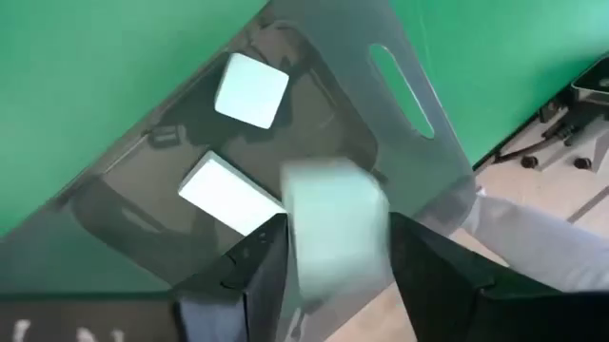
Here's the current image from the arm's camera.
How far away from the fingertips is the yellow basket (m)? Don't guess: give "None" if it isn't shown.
None
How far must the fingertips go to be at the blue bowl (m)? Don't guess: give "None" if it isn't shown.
None
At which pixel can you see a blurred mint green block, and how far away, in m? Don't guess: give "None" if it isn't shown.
335,228, 0.093 m
